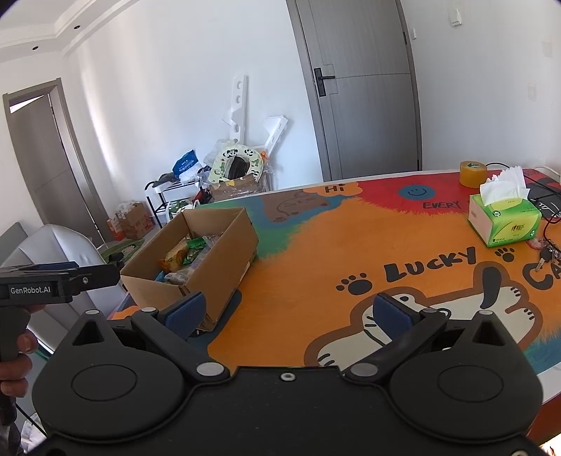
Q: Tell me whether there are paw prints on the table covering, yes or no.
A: Yes, there are paw prints on the table covering.
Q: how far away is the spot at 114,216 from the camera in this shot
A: 7.8 feet
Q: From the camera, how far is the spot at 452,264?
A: 1.2 feet
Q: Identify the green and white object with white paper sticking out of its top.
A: It is a box of tissues.
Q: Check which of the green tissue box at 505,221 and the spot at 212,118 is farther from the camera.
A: the spot at 212,118
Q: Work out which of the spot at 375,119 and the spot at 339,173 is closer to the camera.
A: the spot at 375,119
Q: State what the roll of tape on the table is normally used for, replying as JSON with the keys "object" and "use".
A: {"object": "roll of tape", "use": "sticking things together or sealing packages"}
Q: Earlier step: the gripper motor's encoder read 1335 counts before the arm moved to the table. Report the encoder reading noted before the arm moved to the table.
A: The encoder reading was 1335 counts.
